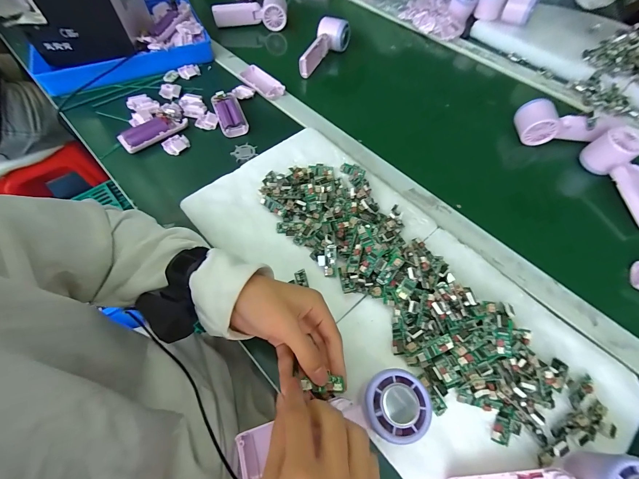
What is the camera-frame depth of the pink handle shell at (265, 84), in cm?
56.8
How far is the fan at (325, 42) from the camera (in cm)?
61.4
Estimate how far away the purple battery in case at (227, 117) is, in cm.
51.9
